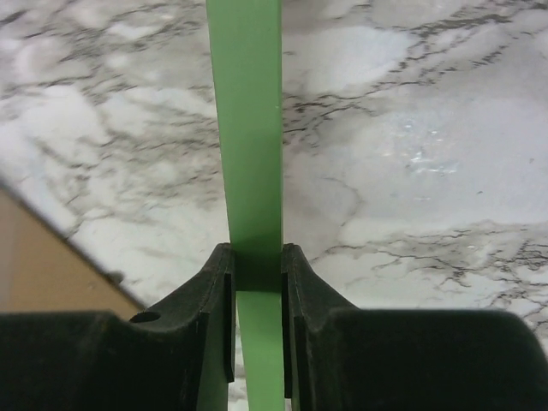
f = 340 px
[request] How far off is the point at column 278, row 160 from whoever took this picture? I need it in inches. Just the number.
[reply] 4
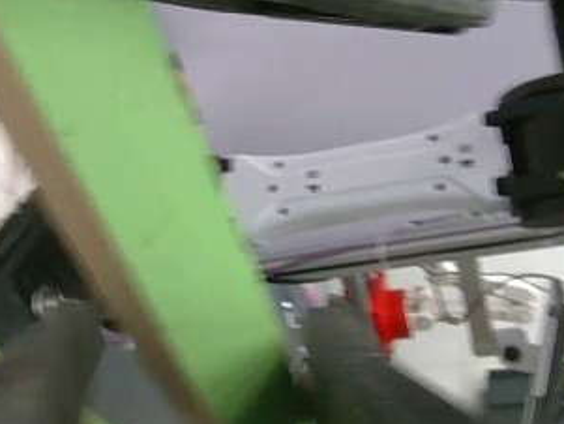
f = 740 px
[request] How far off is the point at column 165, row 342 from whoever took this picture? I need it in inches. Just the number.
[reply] 4
